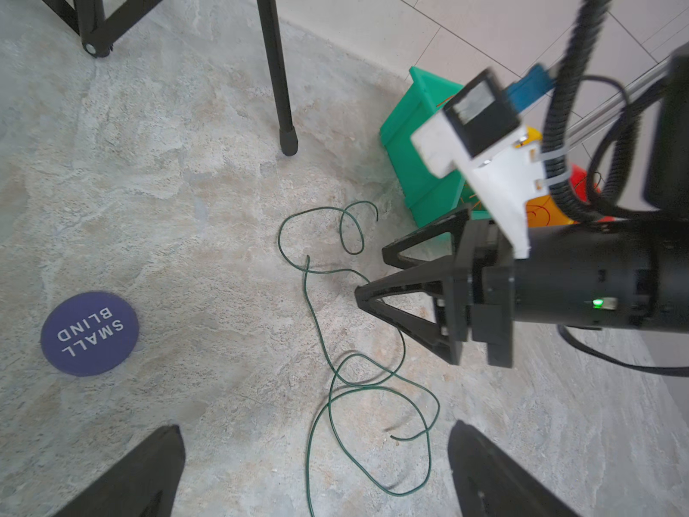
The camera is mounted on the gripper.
**Question:** Say how far the bench at (184,223) is from the spot at (335,434).
**Answer:** About 0.19 m.

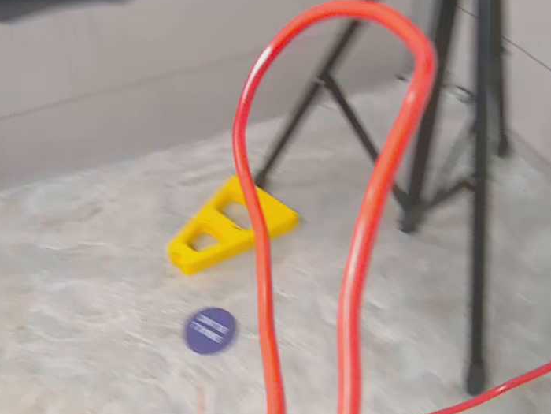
**Question:** Say how far the spot at (242,51) is from the spot at (97,400).
**Answer:** About 0.48 m.

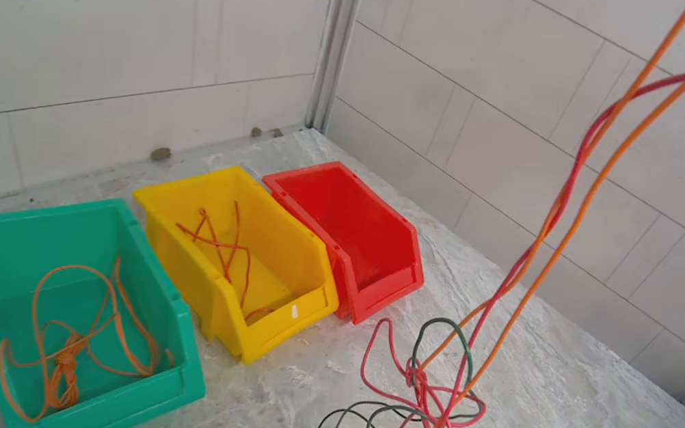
**Question:** Say how far the red bin at (387,282) is from the spot at (48,352).
**Answer:** About 0.30 m.

